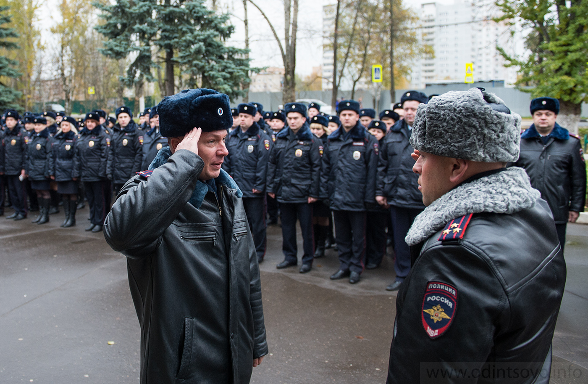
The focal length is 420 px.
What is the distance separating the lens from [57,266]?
20.9 feet

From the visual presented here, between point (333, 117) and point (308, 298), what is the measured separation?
428 cm

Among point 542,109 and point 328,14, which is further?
point 328,14

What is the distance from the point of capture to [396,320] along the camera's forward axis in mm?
1375

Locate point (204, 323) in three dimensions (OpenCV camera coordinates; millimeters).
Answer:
(-395, 577, 1861)

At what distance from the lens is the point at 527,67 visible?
40.4 feet

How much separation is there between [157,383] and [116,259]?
5454 mm

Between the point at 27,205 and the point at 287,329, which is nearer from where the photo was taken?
the point at 287,329

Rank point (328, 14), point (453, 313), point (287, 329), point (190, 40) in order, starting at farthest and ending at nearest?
point (328, 14) > point (190, 40) > point (287, 329) > point (453, 313)

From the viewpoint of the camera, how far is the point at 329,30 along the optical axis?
24.7 meters

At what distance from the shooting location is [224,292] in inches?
75.6

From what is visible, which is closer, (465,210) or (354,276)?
(465,210)

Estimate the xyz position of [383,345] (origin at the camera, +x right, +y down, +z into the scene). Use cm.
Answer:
(84, 144, 396)

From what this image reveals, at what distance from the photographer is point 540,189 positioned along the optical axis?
500 centimetres

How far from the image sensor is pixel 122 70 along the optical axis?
3309 cm

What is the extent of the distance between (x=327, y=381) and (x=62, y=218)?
8825mm

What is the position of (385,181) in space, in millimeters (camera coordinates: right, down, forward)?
(1237, -147, 5699)

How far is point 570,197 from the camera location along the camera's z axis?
511 centimetres

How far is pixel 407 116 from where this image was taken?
5512mm

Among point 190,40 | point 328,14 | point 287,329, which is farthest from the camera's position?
point 328,14

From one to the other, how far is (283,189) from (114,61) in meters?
32.3

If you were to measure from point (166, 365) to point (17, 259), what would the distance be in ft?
20.7

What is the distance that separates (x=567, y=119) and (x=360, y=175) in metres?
9.21
